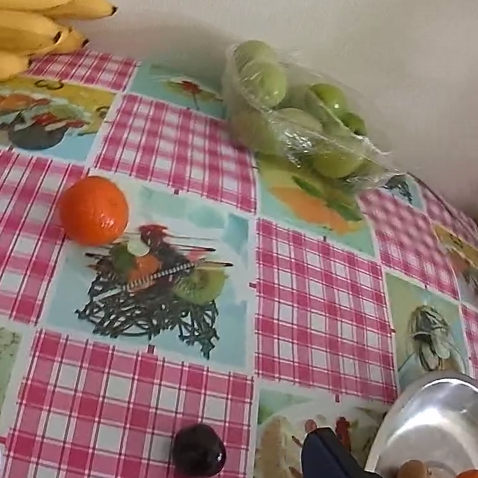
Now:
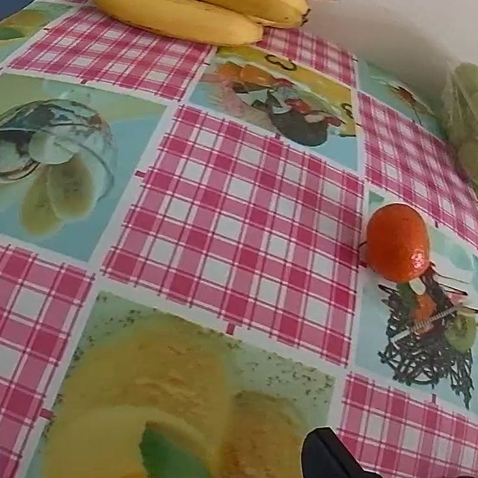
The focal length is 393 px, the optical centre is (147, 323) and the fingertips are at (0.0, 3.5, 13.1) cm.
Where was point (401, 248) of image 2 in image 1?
[85, 216]
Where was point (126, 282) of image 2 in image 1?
out of view
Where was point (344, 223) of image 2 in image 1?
[57, 207]
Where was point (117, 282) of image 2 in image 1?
out of view
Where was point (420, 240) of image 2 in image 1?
[109, 206]
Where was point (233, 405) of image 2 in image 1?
out of view
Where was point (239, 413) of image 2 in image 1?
out of view
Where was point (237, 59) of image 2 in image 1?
[6, 91]
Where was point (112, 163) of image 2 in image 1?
out of view
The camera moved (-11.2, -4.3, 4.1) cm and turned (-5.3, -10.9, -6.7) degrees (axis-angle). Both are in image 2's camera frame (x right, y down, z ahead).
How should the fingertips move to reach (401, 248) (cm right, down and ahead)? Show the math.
Same point in image 1: (85, 216)
Lens distortion: too large to triangulate
Depth: about 16.0 cm
Right of the camera: about 12.3 cm
Down from the camera: about -3.7 cm
Offset = (right, down, depth) - fingertips = (12.3, -3.7, 16.0) - (0.0, 3.5, 13.1) = (12.3, -7.2, 2.9) cm
Between the fingers? no
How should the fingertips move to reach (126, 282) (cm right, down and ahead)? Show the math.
Same point in image 1: out of view, so can't triangulate
Depth: about 16.9 cm
Right of the camera = (x - centre x) * depth / focal length = (126 - 147) * 16.9 / 393 = -0.9 cm
Down from the camera = (y - centre y) * depth / focal length = (282 - 323) * 16.9 / 393 = -1.8 cm
Offset = (right, down, depth) - fingertips = (-0.9, -1.8, 16.9) - (0.0, 3.5, 13.1) = (-0.9, -5.3, 3.8) cm
Between the fingers? no
